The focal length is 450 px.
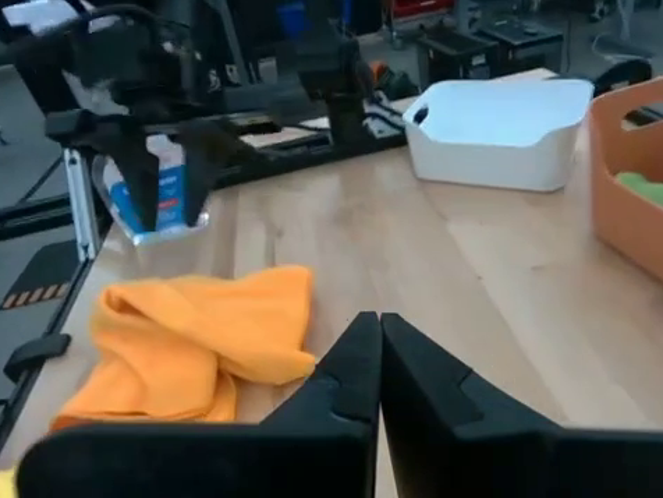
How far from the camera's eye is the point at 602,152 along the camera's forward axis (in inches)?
14.49

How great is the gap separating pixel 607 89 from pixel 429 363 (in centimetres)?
72.0

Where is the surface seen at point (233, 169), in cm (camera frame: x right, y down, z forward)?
(-14.0, -11.3, 64.6)

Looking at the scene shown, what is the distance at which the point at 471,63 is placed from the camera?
2.049 metres

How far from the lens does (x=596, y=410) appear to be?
0.943 ft

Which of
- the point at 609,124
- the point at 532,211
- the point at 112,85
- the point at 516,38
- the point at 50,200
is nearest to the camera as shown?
the point at 112,85

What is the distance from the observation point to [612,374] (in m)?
0.305

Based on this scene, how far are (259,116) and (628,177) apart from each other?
1.112ft

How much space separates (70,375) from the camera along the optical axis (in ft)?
1.330

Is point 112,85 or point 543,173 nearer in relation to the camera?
point 112,85

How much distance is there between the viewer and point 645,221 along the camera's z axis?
1.117 feet

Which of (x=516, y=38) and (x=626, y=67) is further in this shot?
(x=516, y=38)

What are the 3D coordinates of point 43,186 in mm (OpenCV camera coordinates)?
(-1835, -400, 2889)

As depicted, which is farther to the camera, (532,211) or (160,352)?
(532,211)

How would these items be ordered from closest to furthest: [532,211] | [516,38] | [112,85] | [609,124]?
1. [112,85]
2. [609,124]
3. [532,211]
4. [516,38]

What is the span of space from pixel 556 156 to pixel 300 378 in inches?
13.46

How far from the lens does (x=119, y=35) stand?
11.52 inches

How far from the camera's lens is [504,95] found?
1.831ft

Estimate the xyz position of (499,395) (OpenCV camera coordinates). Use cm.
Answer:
(2.5, 2.2, 6.6)

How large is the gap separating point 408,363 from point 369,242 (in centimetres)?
40.3

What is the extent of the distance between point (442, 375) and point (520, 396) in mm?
273

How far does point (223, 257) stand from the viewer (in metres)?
0.510

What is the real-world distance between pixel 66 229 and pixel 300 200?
7.964 ft
